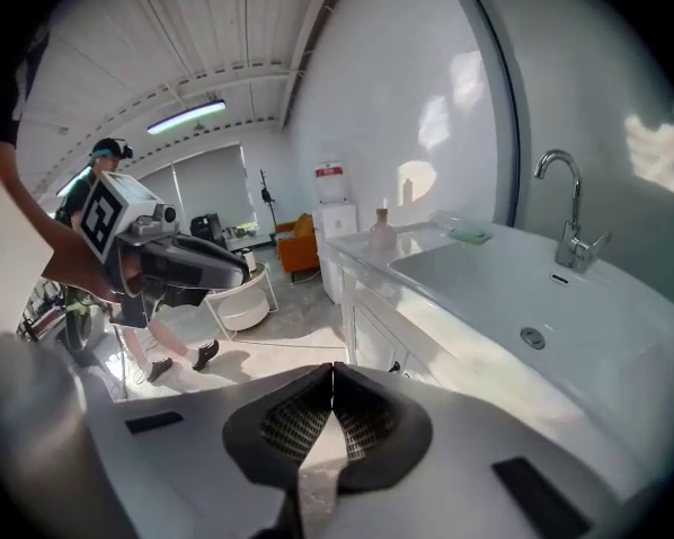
### So is the doors near (x=375, y=332) further from the camera than 30 inches, would you say? (Y/N)
N.

### Please compare the spot at pixel (x=453, y=386) and the spot at pixel (x=317, y=255) and say which is nearer to the camera.
The spot at pixel (x=453, y=386).

### How much is the distance from the spot at pixel (x=473, y=255) to the spot at pixel (x=317, y=255)?
69.8 inches.

